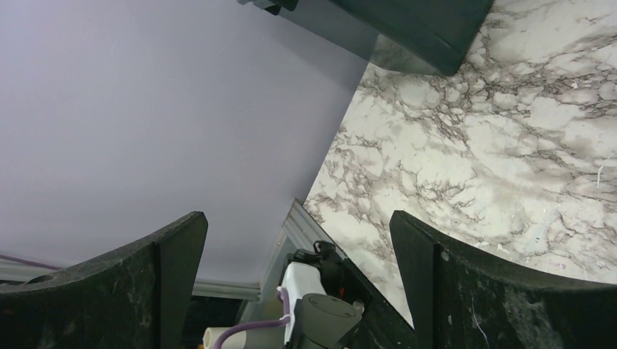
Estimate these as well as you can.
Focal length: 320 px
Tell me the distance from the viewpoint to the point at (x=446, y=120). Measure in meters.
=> Close to 0.536 m.
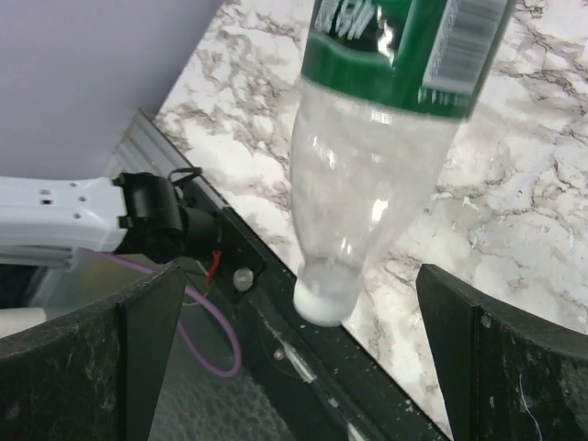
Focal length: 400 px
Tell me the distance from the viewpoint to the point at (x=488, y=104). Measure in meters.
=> Close to 0.367 m.
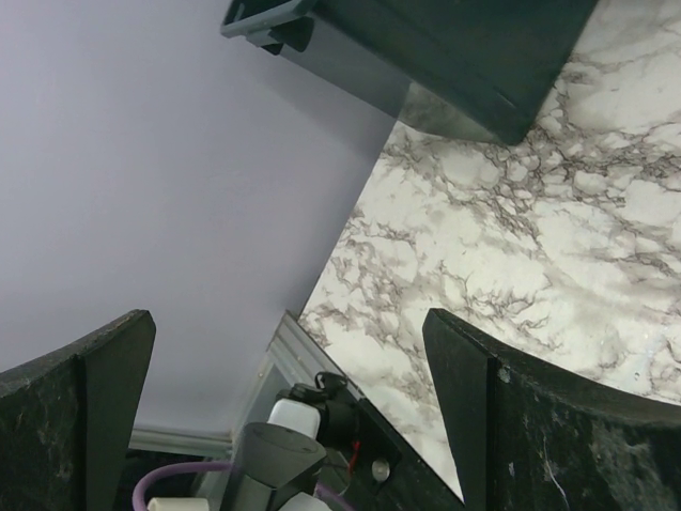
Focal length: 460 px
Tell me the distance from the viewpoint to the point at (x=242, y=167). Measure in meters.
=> Close to 0.759 m.
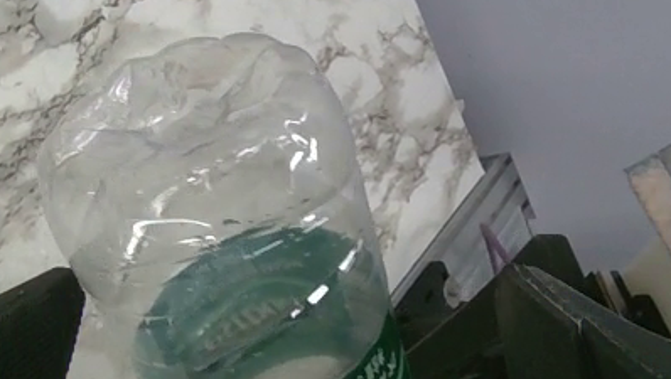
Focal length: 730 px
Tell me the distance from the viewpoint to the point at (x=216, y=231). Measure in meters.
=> Close to 0.140 m.
